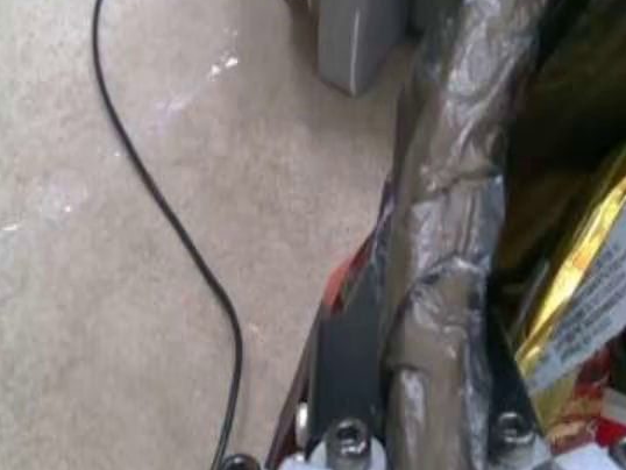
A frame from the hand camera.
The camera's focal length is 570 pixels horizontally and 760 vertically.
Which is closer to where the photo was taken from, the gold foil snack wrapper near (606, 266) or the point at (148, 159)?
It looks like the gold foil snack wrapper near (606, 266) is nearer.
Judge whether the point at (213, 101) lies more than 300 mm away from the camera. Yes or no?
Yes.
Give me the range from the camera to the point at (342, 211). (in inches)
The point at (342, 211) sits about 21.4 in away.
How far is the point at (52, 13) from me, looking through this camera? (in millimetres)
Roughly 654 mm.
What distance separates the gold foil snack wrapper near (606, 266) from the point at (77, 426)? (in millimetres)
Around 352 mm, point to point.
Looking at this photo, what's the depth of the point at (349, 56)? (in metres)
Roughly 0.618 m from the viewpoint.
